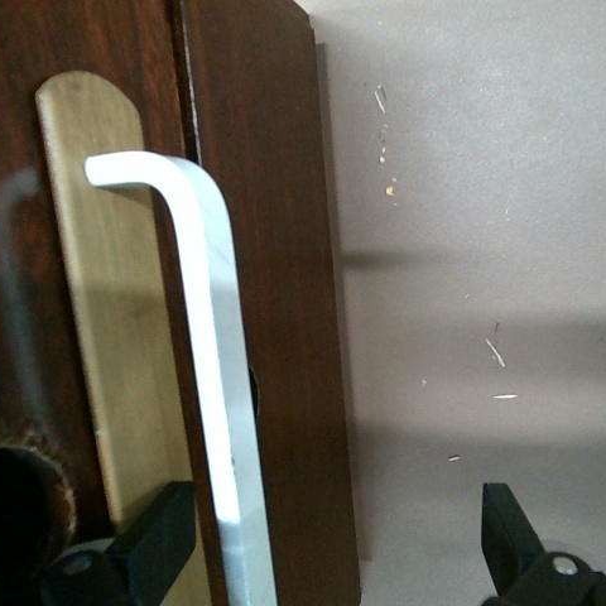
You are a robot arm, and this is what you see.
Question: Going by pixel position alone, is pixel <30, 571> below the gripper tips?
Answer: yes

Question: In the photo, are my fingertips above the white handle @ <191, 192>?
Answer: no

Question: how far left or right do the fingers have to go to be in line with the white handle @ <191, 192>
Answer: left: 3.1 cm

